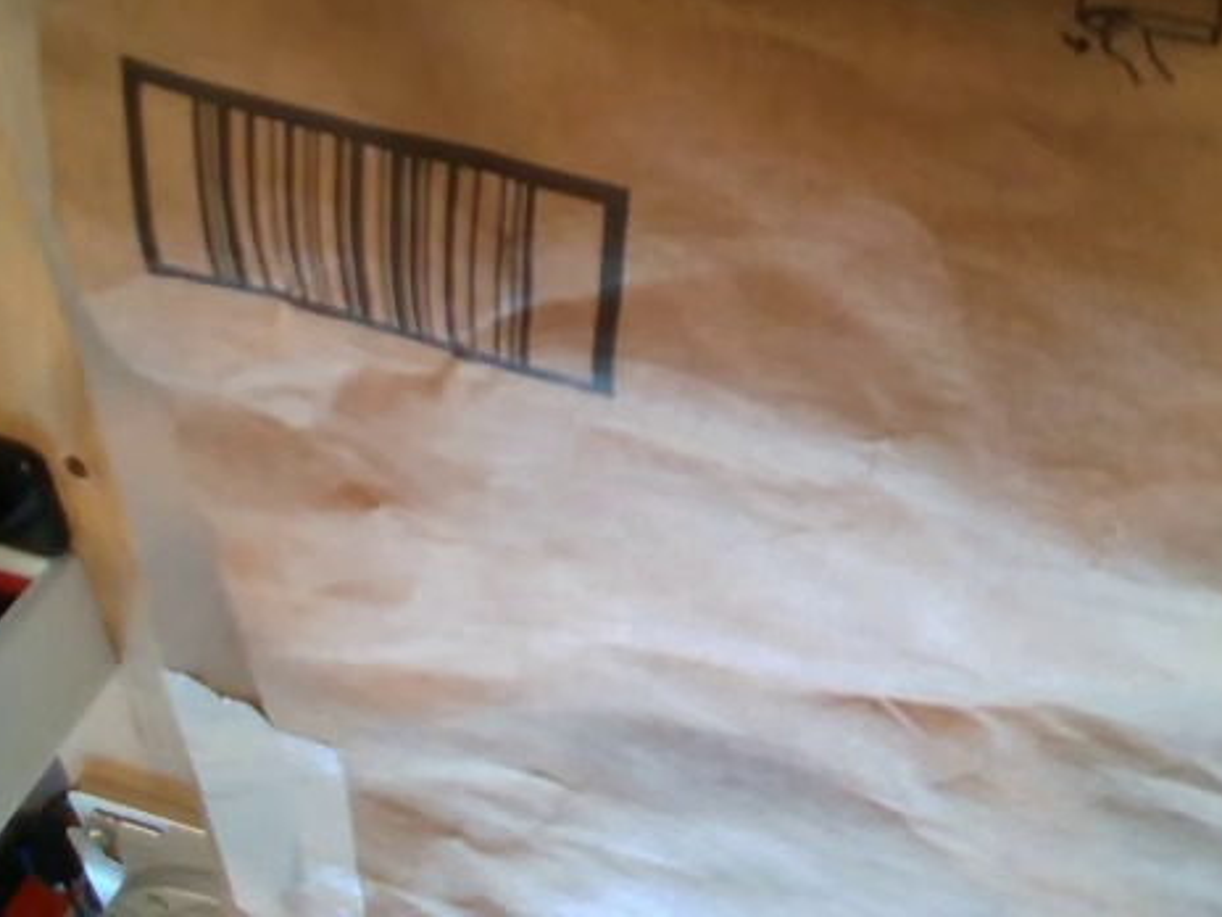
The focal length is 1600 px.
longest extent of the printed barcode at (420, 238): 73 mm
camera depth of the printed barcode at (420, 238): 218 mm
